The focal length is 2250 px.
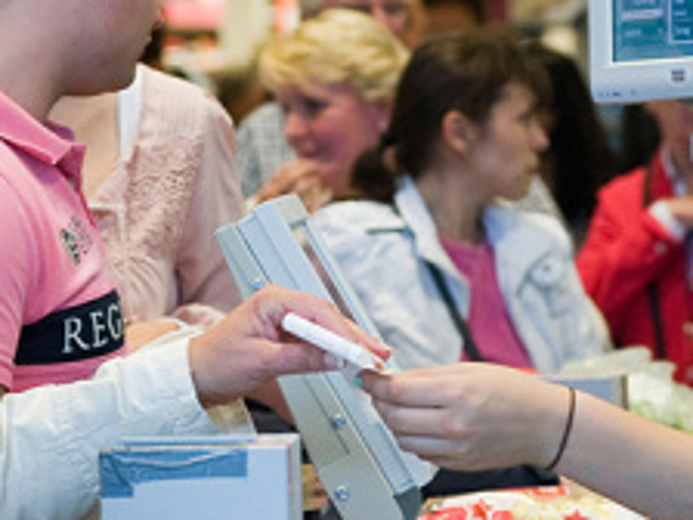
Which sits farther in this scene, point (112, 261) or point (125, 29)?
point (112, 261)

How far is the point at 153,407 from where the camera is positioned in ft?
7.67

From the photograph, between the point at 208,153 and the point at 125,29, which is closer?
the point at 125,29

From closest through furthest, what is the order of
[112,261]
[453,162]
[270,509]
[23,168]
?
[270,509] → [23,168] → [112,261] → [453,162]

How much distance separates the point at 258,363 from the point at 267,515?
229 millimetres

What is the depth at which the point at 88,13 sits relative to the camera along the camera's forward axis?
8.87 ft

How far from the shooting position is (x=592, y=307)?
4.98 metres

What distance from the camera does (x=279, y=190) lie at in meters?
5.38

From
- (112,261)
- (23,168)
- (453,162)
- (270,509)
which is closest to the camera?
(270,509)

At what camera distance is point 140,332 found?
286 centimetres

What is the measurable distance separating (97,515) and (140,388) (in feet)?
0.52

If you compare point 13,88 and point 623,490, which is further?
point 13,88

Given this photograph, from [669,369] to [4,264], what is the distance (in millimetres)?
2026

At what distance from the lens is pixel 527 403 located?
2.16 meters

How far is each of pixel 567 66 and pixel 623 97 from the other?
332cm

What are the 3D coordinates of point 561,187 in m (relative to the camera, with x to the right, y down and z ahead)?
(0.60, -0.20, 6.30)

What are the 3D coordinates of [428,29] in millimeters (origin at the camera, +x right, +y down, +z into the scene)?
(272, -763, 7455)

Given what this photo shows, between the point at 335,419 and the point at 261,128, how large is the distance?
3.77 metres

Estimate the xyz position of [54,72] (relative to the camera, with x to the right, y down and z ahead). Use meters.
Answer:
(-0.35, -0.23, 2.73)

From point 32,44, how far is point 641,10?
734mm

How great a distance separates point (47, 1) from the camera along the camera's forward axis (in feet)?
8.83

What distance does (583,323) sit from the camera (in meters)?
4.93

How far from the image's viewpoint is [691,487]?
2173mm
